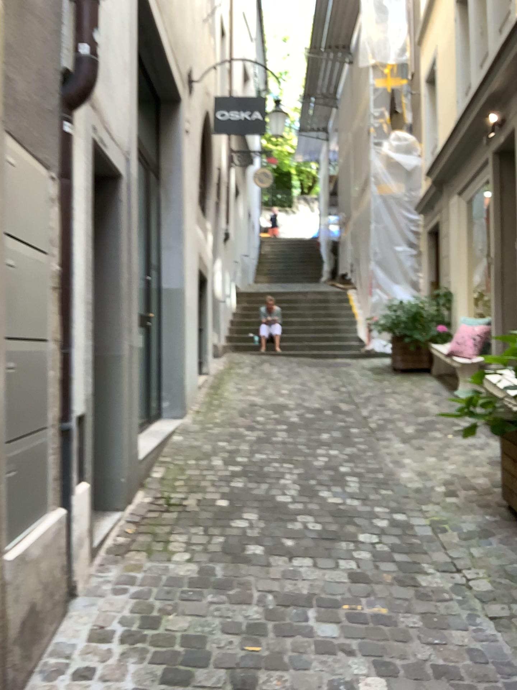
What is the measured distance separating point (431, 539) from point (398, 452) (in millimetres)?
1531

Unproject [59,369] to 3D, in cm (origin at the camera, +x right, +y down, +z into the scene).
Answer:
(-78, 10, 226)

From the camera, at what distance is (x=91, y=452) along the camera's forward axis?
3.26 m

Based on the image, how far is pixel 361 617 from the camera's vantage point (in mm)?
2303

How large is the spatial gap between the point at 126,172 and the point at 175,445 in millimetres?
2168

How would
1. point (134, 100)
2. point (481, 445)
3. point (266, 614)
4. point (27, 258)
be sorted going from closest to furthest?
point (27, 258) → point (266, 614) → point (134, 100) → point (481, 445)

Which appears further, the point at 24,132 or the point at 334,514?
the point at 334,514

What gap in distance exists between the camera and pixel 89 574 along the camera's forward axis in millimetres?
2529

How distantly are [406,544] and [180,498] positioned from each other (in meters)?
1.35

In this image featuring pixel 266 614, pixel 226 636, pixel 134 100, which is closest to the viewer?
pixel 226 636

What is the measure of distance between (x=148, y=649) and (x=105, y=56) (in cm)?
299

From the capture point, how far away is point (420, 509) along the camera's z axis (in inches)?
135

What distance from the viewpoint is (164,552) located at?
9.20 feet

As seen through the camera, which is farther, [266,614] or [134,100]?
[134,100]

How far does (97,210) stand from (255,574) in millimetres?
2170

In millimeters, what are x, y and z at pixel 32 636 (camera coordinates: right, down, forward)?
(-747, 963, 1908)

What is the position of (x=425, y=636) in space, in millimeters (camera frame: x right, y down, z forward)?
(629, 1110, 2199)

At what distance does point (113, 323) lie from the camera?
343 cm

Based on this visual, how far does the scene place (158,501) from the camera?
11.4 ft

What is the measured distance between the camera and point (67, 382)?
7.68ft

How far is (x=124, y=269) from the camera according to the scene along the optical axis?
3.53m

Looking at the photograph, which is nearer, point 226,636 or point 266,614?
point 226,636

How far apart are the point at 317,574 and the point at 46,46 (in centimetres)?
244
